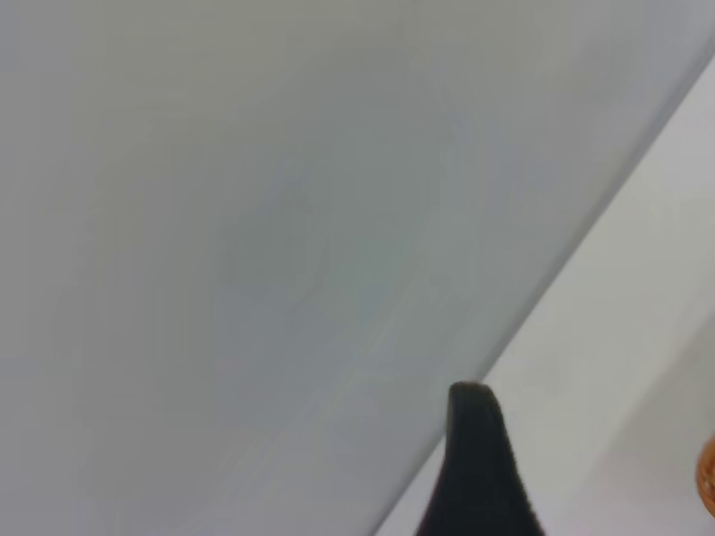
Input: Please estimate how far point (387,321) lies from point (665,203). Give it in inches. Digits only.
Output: 12.5
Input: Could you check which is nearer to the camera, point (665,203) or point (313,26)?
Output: point (313,26)
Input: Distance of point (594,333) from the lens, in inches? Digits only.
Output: 27.9
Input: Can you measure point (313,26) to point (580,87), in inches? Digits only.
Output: 11.5
